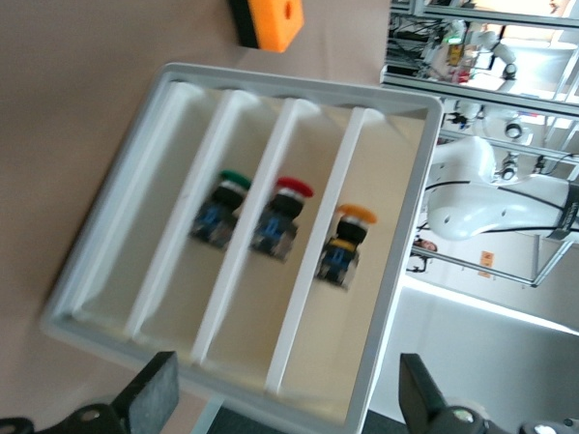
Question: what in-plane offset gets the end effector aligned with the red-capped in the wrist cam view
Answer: left: 2 centimeters / up: 9 centimeters

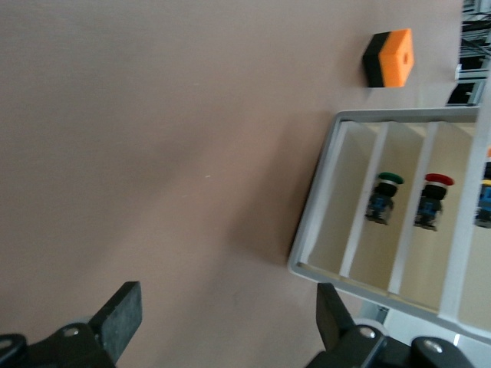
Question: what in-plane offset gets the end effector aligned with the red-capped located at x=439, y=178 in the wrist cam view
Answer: right: 28 centimeters / up: 5 centimeters

